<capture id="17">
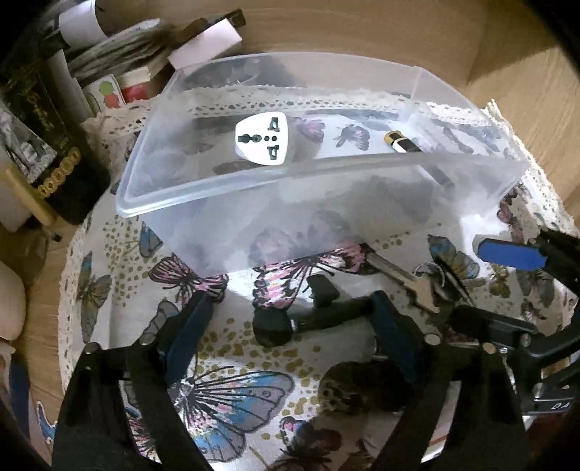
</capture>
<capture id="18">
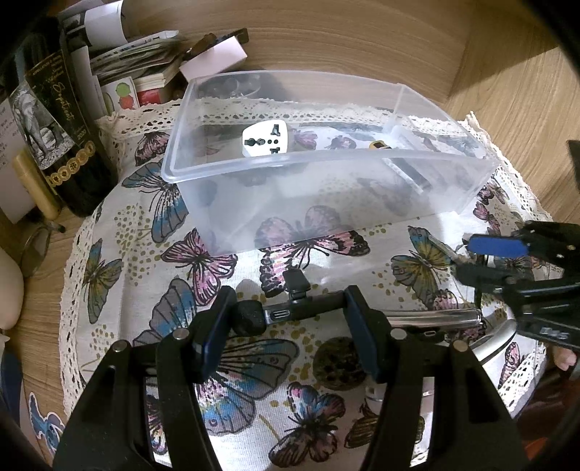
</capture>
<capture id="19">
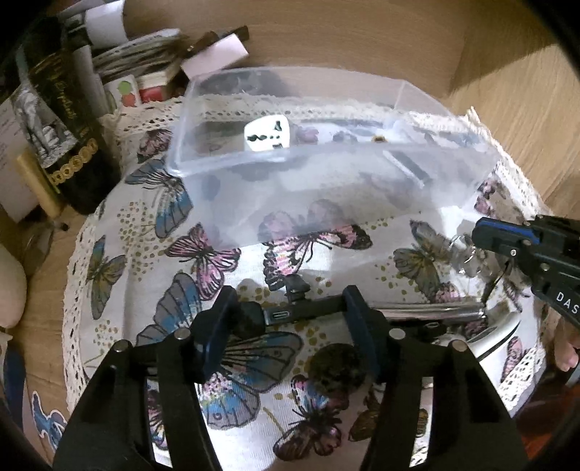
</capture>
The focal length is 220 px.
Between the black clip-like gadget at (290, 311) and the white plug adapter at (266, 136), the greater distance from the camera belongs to the white plug adapter.
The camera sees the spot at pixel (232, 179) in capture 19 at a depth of 3.6 inches.
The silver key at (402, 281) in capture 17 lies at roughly 4.8 inches from the camera.
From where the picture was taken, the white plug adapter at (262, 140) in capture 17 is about 5.3 inches away.
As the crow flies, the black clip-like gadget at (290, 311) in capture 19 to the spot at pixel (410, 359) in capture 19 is 2.6 inches.
